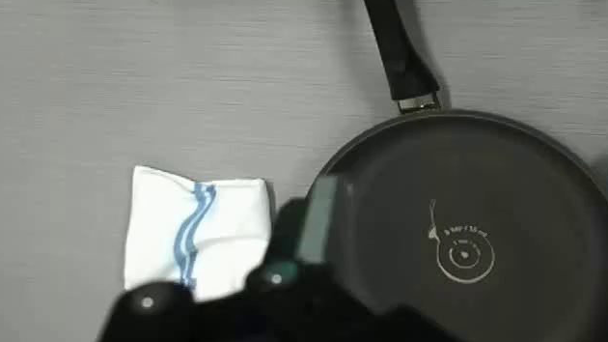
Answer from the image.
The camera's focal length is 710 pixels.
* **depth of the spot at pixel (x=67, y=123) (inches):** 32
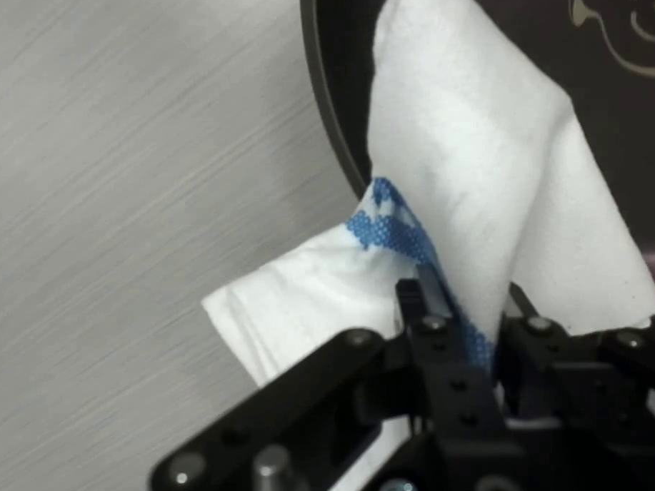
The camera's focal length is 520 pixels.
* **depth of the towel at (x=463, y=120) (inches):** 6
